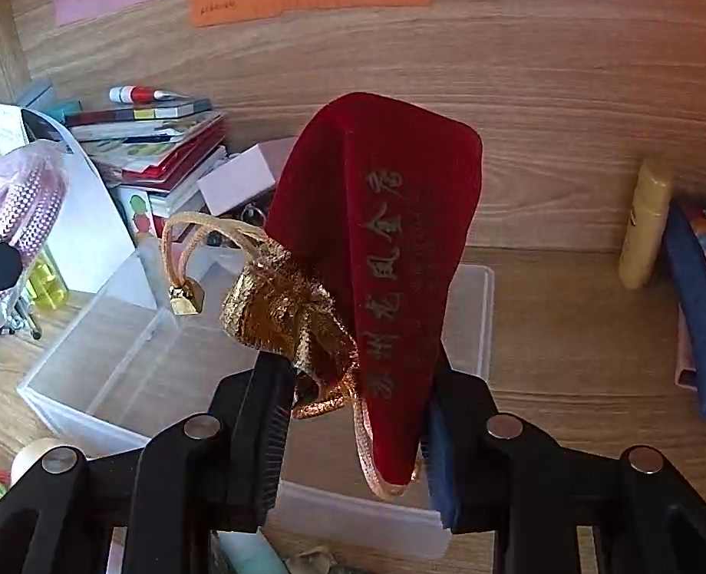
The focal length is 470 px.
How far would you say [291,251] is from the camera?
103mm

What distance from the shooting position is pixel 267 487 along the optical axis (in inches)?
3.08

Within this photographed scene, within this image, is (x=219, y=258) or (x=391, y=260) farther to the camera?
(x=219, y=258)

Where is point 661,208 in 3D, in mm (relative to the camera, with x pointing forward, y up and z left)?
(283, 48, -220)

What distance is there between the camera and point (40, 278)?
39.0 cm

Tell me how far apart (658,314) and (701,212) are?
0.087m

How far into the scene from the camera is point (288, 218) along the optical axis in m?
0.101

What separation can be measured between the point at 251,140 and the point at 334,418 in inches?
10.27

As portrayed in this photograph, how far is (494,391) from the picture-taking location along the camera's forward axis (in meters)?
0.297

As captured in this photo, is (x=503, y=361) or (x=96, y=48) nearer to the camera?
(x=503, y=361)

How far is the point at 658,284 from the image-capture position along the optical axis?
338 millimetres

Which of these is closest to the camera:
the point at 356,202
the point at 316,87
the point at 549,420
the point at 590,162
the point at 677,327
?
the point at 356,202

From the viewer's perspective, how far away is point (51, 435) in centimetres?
29.6

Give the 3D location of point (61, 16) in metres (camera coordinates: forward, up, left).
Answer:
(0.370, 0.273, 0.311)

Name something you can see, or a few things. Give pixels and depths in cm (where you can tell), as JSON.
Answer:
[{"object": "yellow tube", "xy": [647, 225], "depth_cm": 29.9}, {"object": "dark red velvet pouch", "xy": [386, 249], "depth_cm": 9.0}, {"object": "open clear plastic box", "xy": [125, 371]}]

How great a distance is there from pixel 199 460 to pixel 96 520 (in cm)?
2.3

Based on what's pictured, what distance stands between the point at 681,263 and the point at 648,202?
51mm

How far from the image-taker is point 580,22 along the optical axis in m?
0.269
